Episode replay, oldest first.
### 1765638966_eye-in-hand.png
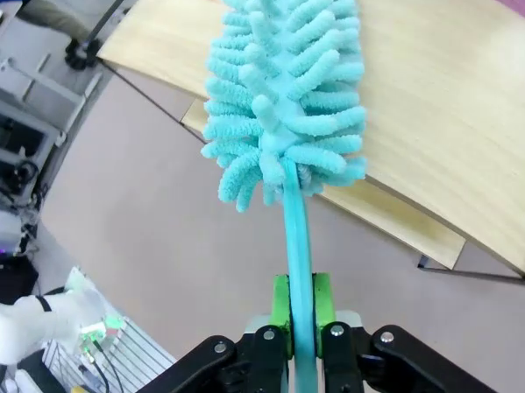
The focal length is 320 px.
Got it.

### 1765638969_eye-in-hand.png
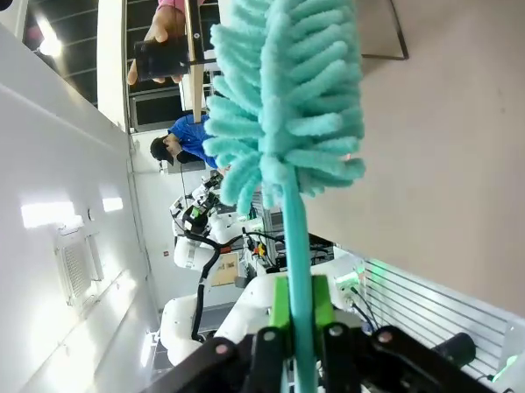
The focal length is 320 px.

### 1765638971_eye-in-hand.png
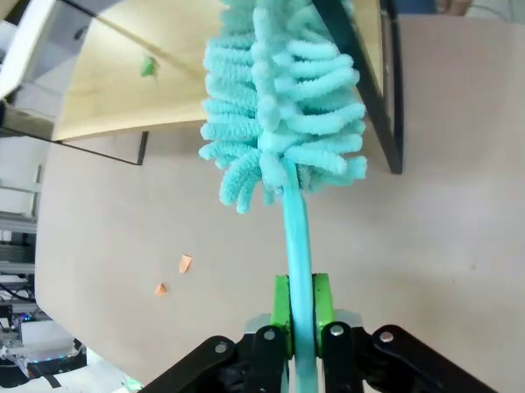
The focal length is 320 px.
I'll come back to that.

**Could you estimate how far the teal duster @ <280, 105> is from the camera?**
0.120 m

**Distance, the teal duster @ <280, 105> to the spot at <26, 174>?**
3.153 m

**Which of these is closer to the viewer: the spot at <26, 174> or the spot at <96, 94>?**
the spot at <96, 94>

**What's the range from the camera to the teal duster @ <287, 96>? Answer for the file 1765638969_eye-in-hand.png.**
0.121 m

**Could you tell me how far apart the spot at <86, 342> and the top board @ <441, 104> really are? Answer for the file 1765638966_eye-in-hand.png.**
0.836 m

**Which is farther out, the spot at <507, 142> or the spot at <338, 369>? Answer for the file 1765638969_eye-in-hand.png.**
the spot at <507, 142>

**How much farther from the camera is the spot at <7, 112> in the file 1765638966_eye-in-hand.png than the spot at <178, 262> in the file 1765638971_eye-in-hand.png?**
0.891 m

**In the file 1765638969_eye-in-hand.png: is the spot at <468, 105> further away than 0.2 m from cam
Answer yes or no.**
yes

